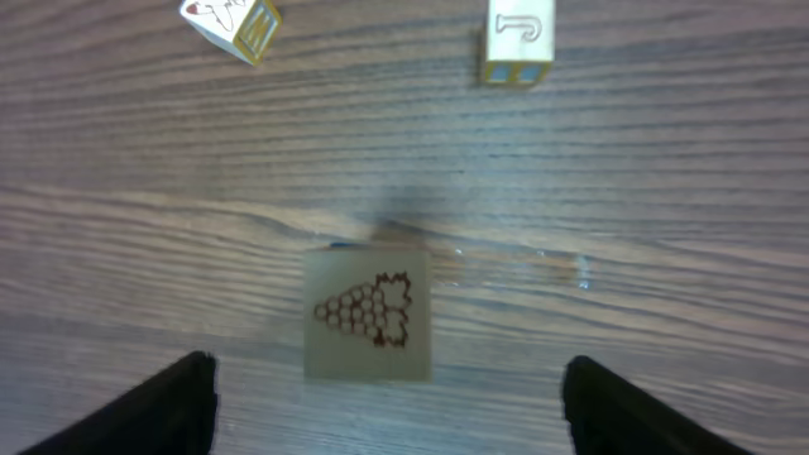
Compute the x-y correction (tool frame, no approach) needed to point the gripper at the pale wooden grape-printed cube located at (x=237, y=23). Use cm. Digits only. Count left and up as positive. 7.8, 7.8
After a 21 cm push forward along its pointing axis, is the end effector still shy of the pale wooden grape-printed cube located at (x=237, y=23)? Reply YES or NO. NO
